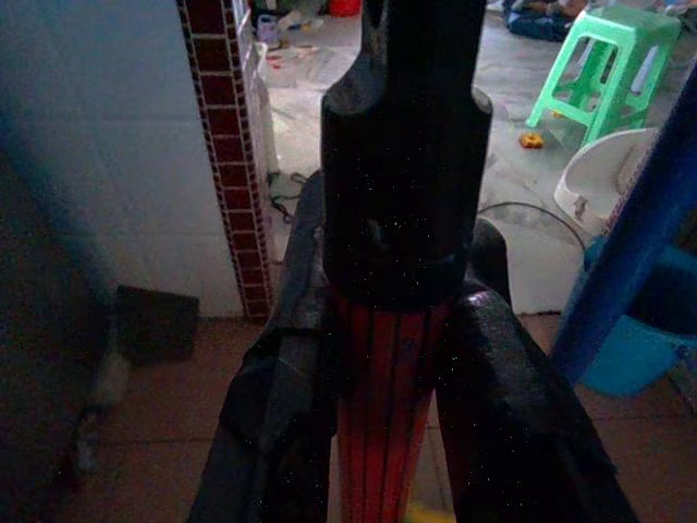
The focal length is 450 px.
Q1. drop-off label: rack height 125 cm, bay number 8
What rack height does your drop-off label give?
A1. The label gives a rack height of 125 cm.

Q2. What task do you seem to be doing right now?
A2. Gripping or handling a red and black pole-like object.

Q3. Please compute the straight-line distance between the red handle near column 387, row 372 and pixel column 195, row 230. Use cm.
A3. About 82.6 centimeters.

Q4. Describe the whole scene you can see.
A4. You are looking through a doorway edged with dark red tiles, from a reddish tiled floor into a brighter room with a pale floor. A red ridged shaft with a black top is between your dark gripper fingers, and a blue bucket and a blue pole are on the right. Further back are a green plastic stool and various items scattered on the floor.

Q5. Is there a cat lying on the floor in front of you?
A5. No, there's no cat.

Q6. the depth at the red handle near column 387, row 372 in cm?
A6. About 7.7 centimeters.

